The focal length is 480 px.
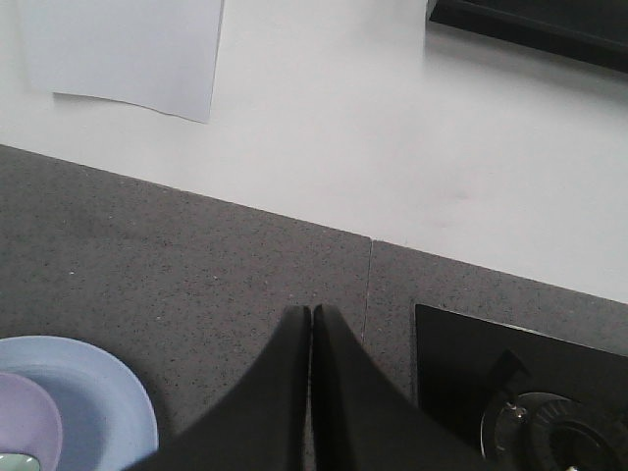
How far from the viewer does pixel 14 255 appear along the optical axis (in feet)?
1.727

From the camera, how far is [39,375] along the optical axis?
0.417 metres

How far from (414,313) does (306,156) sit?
231 millimetres

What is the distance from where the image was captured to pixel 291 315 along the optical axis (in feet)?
0.371

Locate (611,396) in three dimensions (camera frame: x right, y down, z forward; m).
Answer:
(0.320, 0.192, 0.528)

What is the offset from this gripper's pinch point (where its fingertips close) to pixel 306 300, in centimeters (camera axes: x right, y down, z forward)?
(-0.9, 6.4, 44.0)

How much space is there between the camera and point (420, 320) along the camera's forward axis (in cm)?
56.6

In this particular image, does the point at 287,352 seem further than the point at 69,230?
No

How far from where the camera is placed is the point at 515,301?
627 millimetres

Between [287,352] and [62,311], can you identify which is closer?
[287,352]

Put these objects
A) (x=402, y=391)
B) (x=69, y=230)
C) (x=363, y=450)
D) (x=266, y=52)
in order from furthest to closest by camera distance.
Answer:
(x=69, y=230), (x=266, y=52), (x=402, y=391), (x=363, y=450)

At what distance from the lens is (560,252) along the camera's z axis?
63.7 cm

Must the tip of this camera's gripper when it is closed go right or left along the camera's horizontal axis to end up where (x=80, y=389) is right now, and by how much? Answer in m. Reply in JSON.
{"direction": "left", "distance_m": 0.198}

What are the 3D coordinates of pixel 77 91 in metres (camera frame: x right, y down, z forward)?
(-0.280, -0.151, 0.581)

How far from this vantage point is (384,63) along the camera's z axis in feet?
1.709

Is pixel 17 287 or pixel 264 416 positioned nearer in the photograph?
pixel 264 416

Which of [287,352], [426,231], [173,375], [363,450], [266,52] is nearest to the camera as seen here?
[363,450]

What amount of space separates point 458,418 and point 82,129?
0.557 metres

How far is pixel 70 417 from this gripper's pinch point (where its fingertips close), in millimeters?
367

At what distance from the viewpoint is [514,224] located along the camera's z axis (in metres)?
0.620

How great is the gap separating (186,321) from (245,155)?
0.731ft

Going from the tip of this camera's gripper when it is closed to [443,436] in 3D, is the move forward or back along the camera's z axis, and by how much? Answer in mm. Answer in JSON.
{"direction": "back", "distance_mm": 54}

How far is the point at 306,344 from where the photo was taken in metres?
0.096

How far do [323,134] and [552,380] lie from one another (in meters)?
0.373

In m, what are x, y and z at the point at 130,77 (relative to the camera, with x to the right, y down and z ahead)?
(-0.213, -0.164, 0.567)

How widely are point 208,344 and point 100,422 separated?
0.119m

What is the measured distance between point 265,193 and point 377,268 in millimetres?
178
